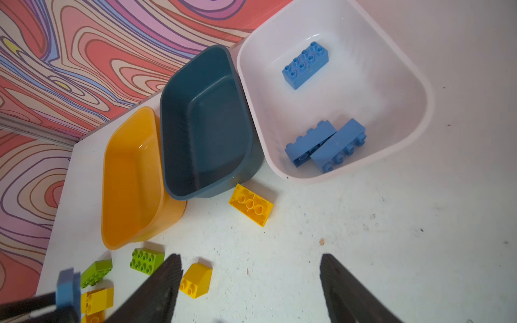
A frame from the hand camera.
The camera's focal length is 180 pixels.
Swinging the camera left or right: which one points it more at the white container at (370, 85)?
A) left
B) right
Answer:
B
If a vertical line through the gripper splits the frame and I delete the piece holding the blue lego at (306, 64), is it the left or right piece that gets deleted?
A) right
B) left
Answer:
A
